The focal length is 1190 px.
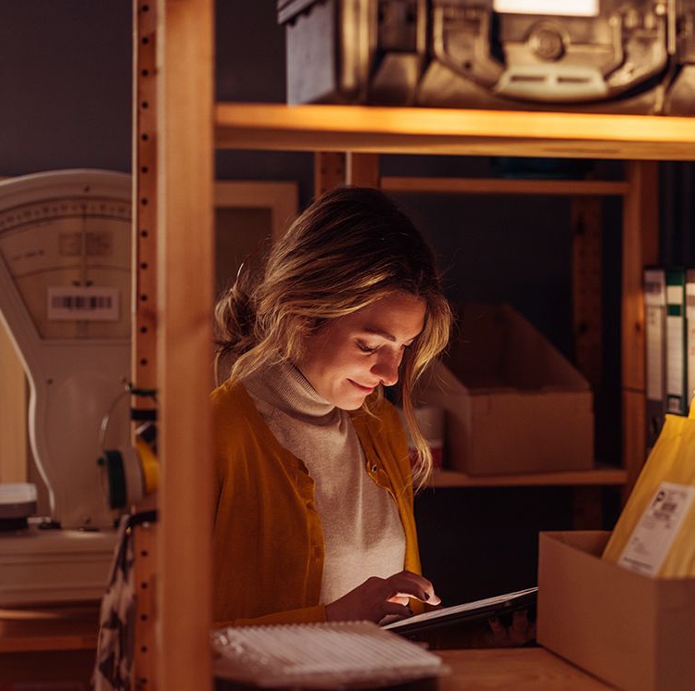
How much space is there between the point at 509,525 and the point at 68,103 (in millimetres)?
1585

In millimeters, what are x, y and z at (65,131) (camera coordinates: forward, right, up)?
(2972, -701, 533)

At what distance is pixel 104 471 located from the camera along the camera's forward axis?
3.87 ft

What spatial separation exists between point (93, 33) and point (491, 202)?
111cm

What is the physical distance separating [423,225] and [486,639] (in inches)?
72.9

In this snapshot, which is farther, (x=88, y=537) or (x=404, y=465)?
(x=88, y=537)

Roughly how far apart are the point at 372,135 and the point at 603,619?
50 centimetres

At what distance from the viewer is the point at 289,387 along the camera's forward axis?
5.44ft

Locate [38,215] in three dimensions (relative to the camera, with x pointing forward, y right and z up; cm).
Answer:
(230, -60, 25)

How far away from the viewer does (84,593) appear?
7.37ft

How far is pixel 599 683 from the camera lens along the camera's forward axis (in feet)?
3.68

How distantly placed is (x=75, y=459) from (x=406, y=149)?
119 centimetres

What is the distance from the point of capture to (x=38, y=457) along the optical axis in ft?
7.29

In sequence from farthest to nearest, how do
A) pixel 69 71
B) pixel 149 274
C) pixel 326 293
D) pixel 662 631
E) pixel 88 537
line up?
pixel 69 71, pixel 88 537, pixel 326 293, pixel 149 274, pixel 662 631

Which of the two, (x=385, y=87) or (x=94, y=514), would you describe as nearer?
(x=385, y=87)

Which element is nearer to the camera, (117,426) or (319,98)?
(319,98)

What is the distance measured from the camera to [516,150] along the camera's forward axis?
4.07ft

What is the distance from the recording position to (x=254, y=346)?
1.75 metres

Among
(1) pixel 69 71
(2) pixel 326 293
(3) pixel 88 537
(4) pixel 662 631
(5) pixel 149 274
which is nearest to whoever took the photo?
(4) pixel 662 631

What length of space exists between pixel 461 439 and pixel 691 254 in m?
0.88

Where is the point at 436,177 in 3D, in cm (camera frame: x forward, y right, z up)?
(307, 23, 43)

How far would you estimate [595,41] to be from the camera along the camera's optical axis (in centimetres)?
107

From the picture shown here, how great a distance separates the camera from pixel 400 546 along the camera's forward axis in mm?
1709
